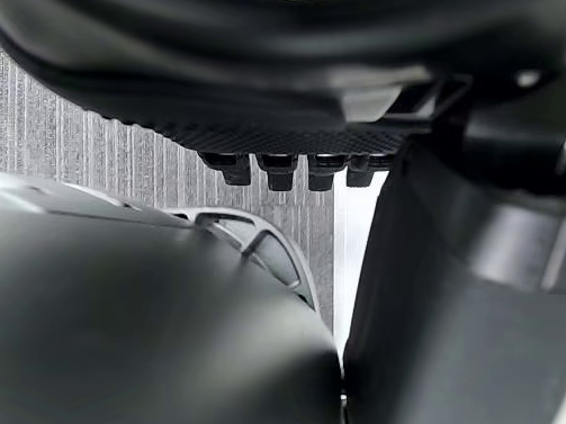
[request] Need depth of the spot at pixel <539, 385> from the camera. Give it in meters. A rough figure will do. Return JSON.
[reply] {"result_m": 0.04}
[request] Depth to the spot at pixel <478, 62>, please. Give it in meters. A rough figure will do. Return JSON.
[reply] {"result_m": 0.04}
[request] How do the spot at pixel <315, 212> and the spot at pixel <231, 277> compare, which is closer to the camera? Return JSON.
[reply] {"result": "spot at pixel <231, 277>"}
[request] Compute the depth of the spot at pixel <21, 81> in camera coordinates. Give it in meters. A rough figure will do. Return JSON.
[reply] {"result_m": 0.64}
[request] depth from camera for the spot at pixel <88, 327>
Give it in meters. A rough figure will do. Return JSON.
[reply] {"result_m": 0.06}
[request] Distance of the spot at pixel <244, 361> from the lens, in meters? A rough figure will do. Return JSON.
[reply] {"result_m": 0.07}
